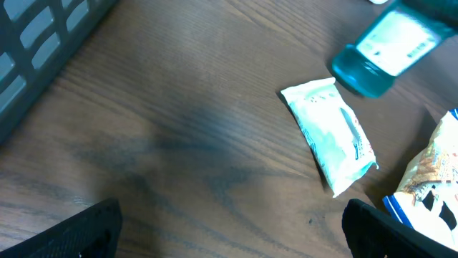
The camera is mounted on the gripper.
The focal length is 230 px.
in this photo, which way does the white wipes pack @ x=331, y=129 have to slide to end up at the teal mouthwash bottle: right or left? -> right
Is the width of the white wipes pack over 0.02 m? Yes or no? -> yes
